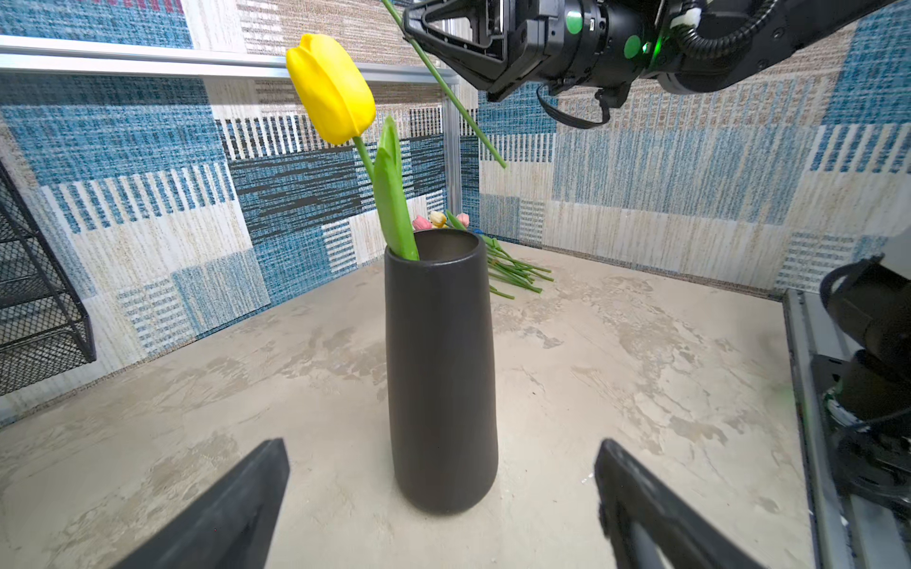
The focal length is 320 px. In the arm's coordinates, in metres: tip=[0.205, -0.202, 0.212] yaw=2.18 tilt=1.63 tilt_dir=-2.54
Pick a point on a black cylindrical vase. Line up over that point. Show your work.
Black cylindrical vase: pixel (438, 289)
Going straight down, the gripper lands: below the image
Offset right in the image ≈ 0.002 m
Offset up in the image ≈ 0.112 m
Image right, in the arm's axes = (cos(yaw), sin(yaw)) = (cos(2.18), sin(2.18)) = (-0.572, 0.820)
Image up, in the arm's axes = (-sin(yaw), cos(yaw)) = (-0.820, -0.572)
Move = offset right × image right + offset up × image up = 0.002 × (-0.572, 0.820) + 0.112 × (-0.820, -0.572) = (-0.093, -0.062) m
Goal = tip + move = (0.205, -0.202) + (-0.093, -0.062) = (0.112, -0.264) m
Distance to move = √((-0.093)² + (-0.062)²) = 0.112 m
Lined up to begin with (within 0.02 m)? 0.112 ≥ 0.02, so no
